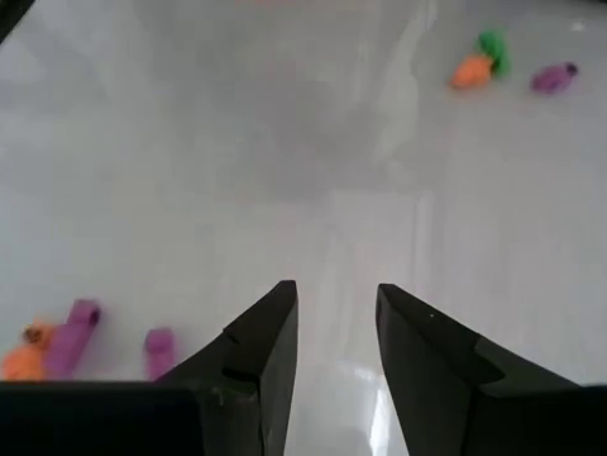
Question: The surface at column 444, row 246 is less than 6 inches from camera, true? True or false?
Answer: false

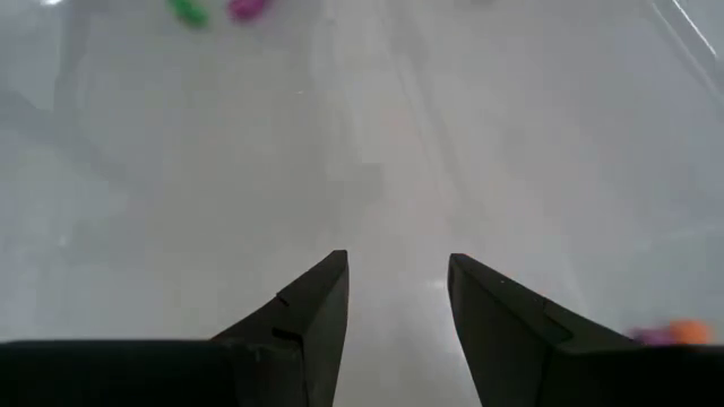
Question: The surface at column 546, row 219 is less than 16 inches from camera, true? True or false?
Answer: true

